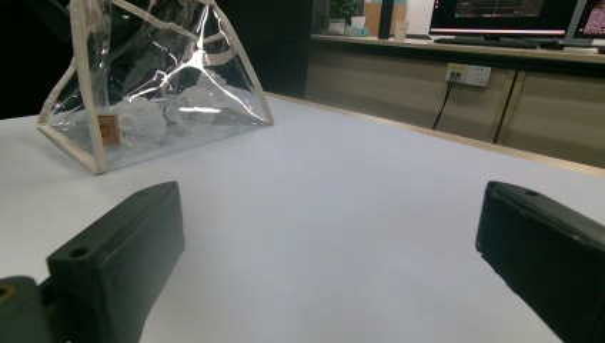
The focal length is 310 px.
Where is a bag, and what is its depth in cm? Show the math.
Pixel: (150, 86)
Edges: (48, 98), (240, 43)
Apparent span = sqrt((240 - 48)^2 + (98 - 43)^2) = 200 px
True span ≈ 25.6 cm
Depth = focal length * true span / apparent span = 310 * 25.6 / 200 = 39.7 cm
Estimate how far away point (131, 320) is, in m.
0.061
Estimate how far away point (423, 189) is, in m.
0.308
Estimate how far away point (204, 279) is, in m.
0.194
